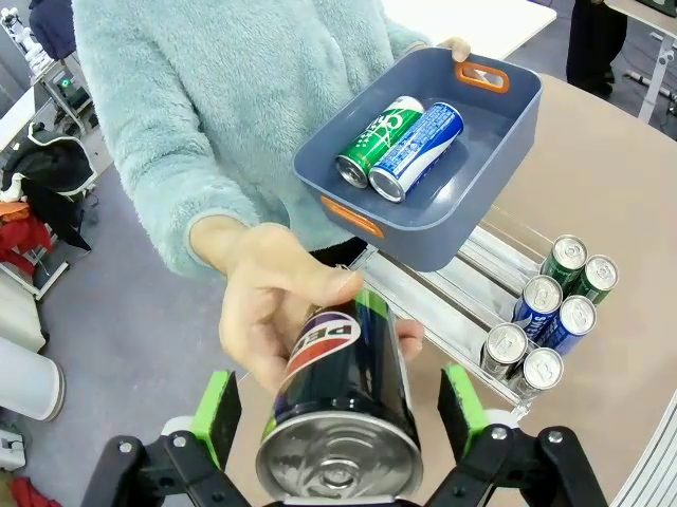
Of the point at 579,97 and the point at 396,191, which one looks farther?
the point at 579,97

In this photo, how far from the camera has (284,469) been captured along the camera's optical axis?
10.3 cm

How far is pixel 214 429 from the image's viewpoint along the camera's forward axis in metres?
0.109

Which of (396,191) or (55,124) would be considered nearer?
(396,191)

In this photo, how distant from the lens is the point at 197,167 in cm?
37.4

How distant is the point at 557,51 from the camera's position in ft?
7.203

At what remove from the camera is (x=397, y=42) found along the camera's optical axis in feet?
1.697

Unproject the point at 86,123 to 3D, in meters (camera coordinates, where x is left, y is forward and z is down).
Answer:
(2.751, 3.311, -1.452)

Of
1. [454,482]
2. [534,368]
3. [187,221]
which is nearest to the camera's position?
[454,482]

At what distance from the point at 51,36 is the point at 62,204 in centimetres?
163.8

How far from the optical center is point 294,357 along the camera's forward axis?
5.73 inches

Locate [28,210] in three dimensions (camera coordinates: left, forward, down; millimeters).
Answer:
(1881, 1737, -278)

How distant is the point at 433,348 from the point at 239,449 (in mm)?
354

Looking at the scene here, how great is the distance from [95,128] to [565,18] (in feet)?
14.873

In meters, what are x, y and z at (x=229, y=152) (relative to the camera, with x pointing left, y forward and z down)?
(0.148, 0.481, -0.139)

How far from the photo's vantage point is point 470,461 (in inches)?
3.32

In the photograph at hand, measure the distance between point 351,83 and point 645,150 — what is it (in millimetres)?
682

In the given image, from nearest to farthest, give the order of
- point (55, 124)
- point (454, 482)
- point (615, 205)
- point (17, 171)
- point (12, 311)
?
1. point (454, 482)
2. point (615, 205)
3. point (17, 171)
4. point (12, 311)
5. point (55, 124)

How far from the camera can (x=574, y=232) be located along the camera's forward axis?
593 millimetres

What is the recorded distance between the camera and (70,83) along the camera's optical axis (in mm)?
3451

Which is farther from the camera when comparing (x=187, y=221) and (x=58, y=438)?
(x=58, y=438)

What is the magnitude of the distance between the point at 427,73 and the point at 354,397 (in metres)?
0.497

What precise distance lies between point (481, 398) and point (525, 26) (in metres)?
1.102
